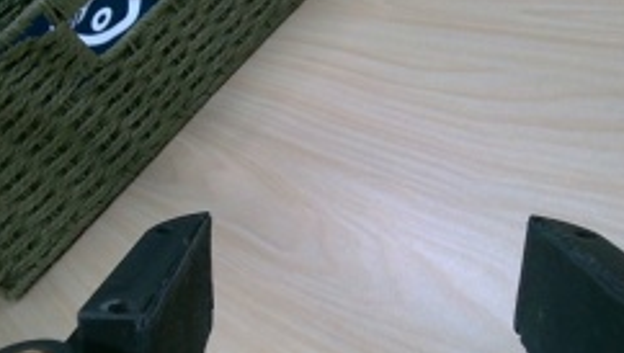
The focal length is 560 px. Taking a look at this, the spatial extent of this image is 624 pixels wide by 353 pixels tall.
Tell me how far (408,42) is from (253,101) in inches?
4.27

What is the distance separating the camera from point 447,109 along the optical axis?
0.305 meters

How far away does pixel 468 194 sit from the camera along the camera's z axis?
0.870 feet

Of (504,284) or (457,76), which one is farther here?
(457,76)

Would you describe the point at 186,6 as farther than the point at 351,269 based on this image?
Yes

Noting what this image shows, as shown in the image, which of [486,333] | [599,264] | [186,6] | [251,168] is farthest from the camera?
[186,6]

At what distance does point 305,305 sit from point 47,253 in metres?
0.189

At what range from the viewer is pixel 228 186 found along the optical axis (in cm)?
33.9

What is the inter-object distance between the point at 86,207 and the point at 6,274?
0.062 meters

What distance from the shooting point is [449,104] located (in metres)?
0.306

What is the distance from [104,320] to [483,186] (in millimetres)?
226

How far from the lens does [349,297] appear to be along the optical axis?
0.256 m

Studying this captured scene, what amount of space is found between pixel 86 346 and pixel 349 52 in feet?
1.071

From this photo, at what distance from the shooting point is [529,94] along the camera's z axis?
28.8 cm

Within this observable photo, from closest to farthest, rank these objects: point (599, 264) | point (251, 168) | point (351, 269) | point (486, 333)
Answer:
point (599, 264) < point (486, 333) < point (351, 269) < point (251, 168)

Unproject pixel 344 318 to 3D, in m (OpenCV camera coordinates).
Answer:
(0.015, 0.064, 0.250)

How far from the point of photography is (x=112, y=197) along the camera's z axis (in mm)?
373

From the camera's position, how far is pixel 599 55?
0.285 metres

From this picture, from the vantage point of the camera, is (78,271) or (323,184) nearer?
(323,184)

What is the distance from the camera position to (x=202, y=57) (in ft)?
1.288

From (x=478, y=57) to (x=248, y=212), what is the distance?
156 millimetres

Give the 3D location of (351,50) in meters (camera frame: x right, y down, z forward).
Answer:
(0.026, -0.082, 0.373)

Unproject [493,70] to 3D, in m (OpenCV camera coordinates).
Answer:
(0.099, -0.057, 0.309)
